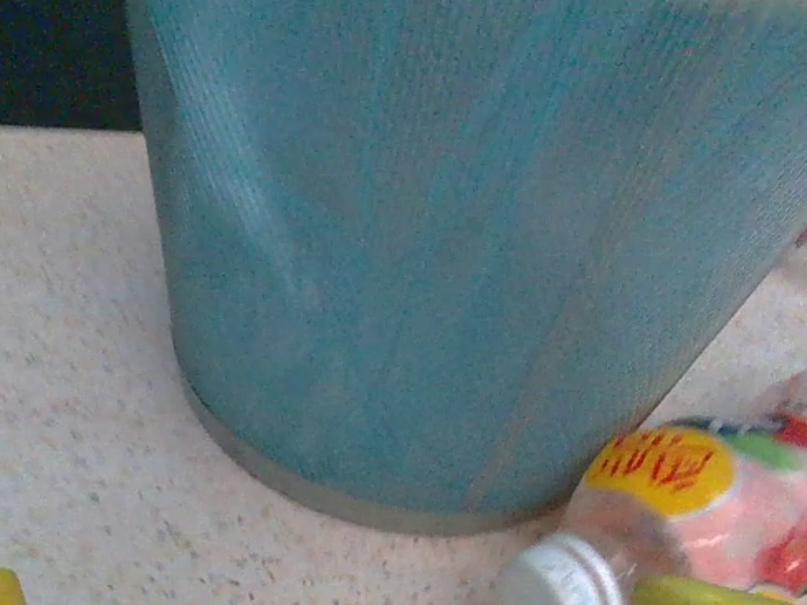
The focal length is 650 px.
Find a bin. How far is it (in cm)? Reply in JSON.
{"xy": [447, 225], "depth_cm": 14.7}
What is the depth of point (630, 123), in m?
0.125
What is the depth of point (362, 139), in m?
0.138
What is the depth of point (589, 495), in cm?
20.5
